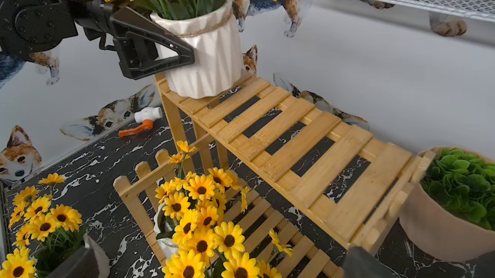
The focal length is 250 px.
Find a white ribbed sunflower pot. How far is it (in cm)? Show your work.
Position in the image: (210, 32)
Opposite edges: (193, 18), (209, 95)
Size in pixels = √((209 - 193)² + (95 - 18)²) = 79 px
Real size ≈ 7.5 cm
Distance from the camera = focal length · real size / size in pixels = 250 · 7.5 / 79 = 23.7 cm
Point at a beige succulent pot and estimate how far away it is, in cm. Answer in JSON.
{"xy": [452, 239], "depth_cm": 35.0}
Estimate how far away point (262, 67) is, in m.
0.789
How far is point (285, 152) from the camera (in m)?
0.235
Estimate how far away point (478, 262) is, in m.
0.392
